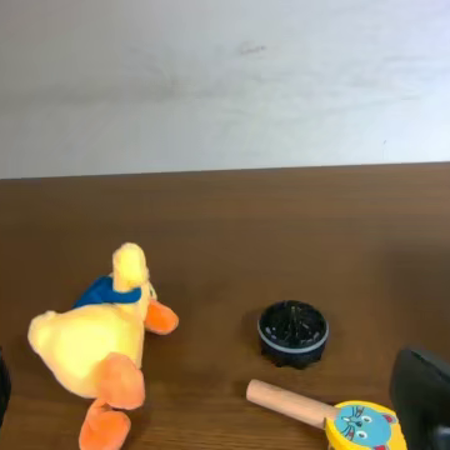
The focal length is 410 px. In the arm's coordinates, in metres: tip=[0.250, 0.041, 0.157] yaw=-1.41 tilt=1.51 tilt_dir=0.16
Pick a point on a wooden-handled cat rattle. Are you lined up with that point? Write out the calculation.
Wooden-handled cat rattle: pixel (360, 425)
Where the gripper would land if lowered vertically: below the image
Gap right in the image: about 0.080 m
Gap up in the image: about 0.081 m
Image right, in the arm's axes = (cos(yaw), sin(yaw)) = (cos(-1.41), sin(-1.41)) = (0.160, -0.987)
Image up, in the arm's axes = (-sin(yaw), cos(yaw)) = (0.987, 0.160)
Move = gap right * image right + gap up * image up = 0.080 * (0.160, -0.987) + 0.081 * (0.987, 0.160) = (0.093, -0.066) m
Target = tip + move = (0.250, 0.041) + (0.093, -0.066) = (0.343, -0.025) m
Distance to move = sqrt(0.093^2 + (-0.066)^2) = 0.114 m
Lined up (within 0.02 m)? 0.114 >= 0.02, so no
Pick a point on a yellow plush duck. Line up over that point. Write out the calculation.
Yellow plush duck: pixel (85, 339)
Where the gripper would land if lowered vertically: below the image
Gap right in the image: about -0.088 m
Gap up in the image: about 0.129 m
Image right, in the arm's axes = (cos(yaw), sin(yaw)) = (cos(-1.41), sin(-1.41)) = (0.160, -0.987)
Image up, in the arm's axes = (-sin(yaw), cos(yaw)) = (0.987, 0.160)
Move = gap right * image right + gap up * image up = -0.088 * (0.160, -0.987) + 0.129 * (0.987, 0.160) = (0.113, 0.107) m
Target = tip + move = (0.250, 0.041) + (0.113, 0.107) = (0.363, 0.148) m
Distance to move = sqrt(0.113^2 + 0.107^2) = 0.156 m
Already lined up (within 0.02 m)? 0.156 >= 0.02, so no
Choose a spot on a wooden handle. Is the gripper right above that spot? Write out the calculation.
Wooden handle: pixel (269, 395)
Where the gripper would land if lowered vertically: below the image
Gap right in the image: about 0.030 m
Gap up in the image: about 0.112 m
Image right, in the arm's axes = (cos(yaw), sin(yaw)) = (cos(-1.41), sin(-1.41)) = (0.160, -0.987)
Image up, in the arm's axes = (-sin(yaw), cos(yaw)) = (0.987, 0.160)
Move = gap right * image right + gap up * image up = 0.030 * (0.160, -0.987) + 0.112 * (0.987, 0.160) = (0.115, -0.012) m
Target = tip + move = (0.250, 0.041) + (0.115, -0.012) = (0.365, 0.029) m
Distance to move = sqrt(0.115^2 + (-0.012)^2) = 0.116 m
Lined up (within 0.02 m)? 0.116 >= 0.02, so no
